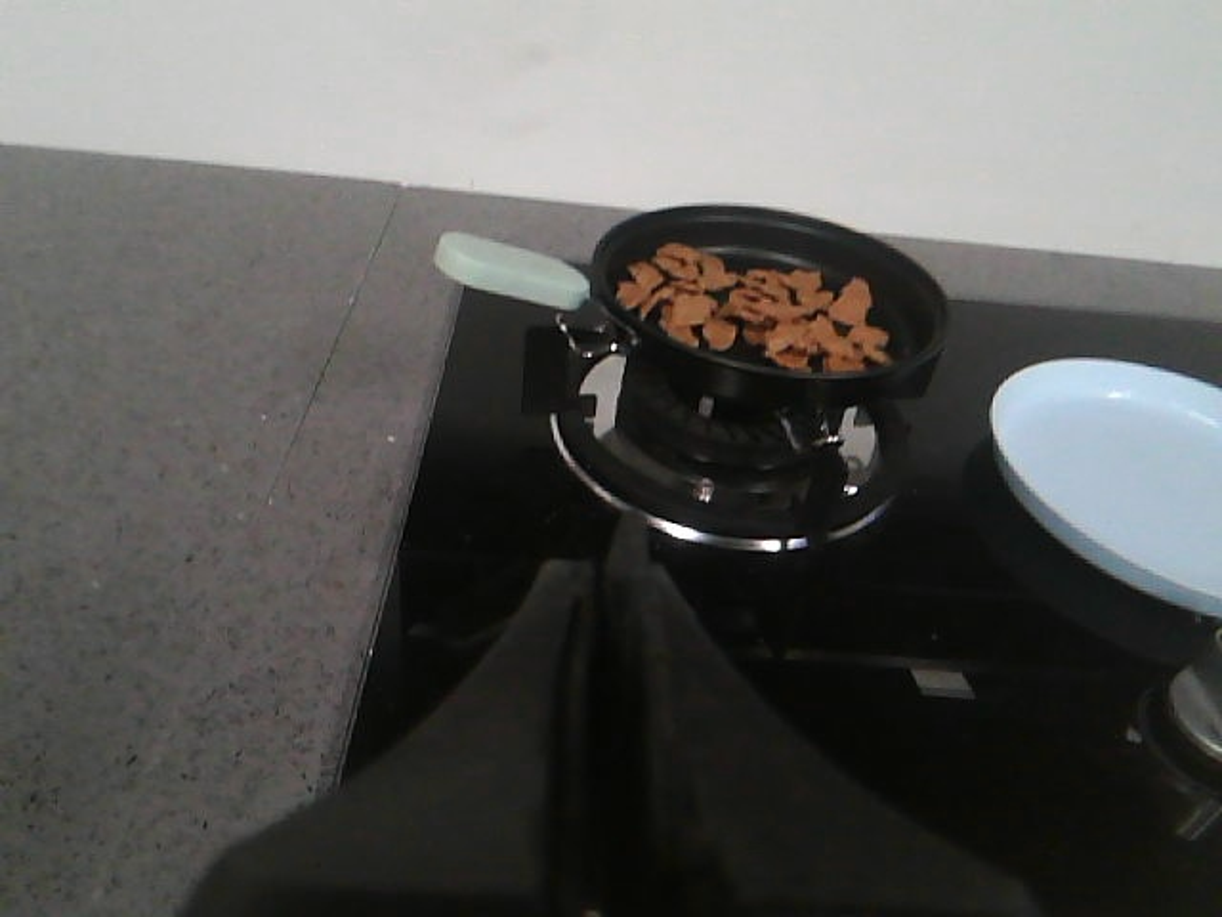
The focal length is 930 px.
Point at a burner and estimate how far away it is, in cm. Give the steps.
Location: (718, 472)
Edges: (552, 428), (891, 494)
Apparent span = sqrt((891 - 552)^2 + (494 - 428)^2) = 345 px
True span ≈ 16.1 cm
Distance from the camera = focal length * true span / apparent span = 930 * 16.1 / 345 = 43.4 cm
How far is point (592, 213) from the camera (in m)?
0.681
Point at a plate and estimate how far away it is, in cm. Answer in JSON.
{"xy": [1110, 447], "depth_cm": 48.2}
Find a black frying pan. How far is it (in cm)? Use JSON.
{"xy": [753, 237], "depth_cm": 49.7}
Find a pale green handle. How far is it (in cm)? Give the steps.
Location: (485, 266)
Edges: (435, 251), (588, 292)
Apparent span = sqrt((588 - 435)^2 + (292 - 251)^2) = 158 px
True span ≈ 6.2 cm
Distance from the camera = focal length * true span / apparent span = 930 * 6.2 / 158 = 36.5 cm
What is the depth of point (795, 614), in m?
0.380
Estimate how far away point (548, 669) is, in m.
0.090
